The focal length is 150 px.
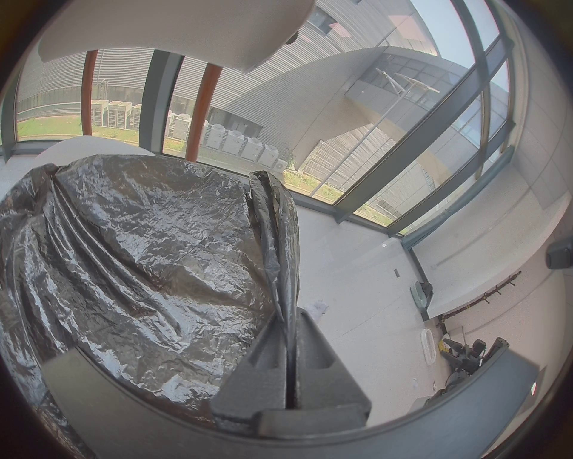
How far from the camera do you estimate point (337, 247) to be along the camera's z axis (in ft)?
3.964

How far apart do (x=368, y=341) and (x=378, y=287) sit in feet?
1.841

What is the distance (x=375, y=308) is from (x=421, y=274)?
215.5cm

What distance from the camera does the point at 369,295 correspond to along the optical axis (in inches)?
42.51

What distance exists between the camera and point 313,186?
1.175 meters

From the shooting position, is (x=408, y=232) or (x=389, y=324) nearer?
(x=389, y=324)

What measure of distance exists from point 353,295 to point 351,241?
0.573 metres

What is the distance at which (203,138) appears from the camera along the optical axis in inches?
26.63

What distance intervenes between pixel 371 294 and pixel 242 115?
58.31 inches

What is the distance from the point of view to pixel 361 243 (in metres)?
1.502

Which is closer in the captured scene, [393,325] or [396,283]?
[393,325]

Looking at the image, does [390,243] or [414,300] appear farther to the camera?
[390,243]

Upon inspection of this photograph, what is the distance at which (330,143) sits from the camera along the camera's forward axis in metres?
0.885

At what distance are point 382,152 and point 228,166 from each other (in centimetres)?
112.7

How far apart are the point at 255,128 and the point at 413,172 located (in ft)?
5.266

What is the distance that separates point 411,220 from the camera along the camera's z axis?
6.275 ft

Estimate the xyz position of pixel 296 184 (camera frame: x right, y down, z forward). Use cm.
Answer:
(7.8, -33.5, 112.6)

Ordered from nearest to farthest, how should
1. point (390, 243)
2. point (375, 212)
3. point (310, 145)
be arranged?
1. point (310, 145)
2. point (375, 212)
3. point (390, 243)

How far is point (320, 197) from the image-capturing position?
4.319ft

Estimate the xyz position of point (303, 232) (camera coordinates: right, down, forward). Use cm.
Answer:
(12.3, 1.7, 108.0)

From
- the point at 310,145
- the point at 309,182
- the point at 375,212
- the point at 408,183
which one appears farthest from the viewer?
the point at 375,212

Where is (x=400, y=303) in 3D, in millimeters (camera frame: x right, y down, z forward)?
(1179, 760, 1290)

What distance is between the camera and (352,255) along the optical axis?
1.263 metres
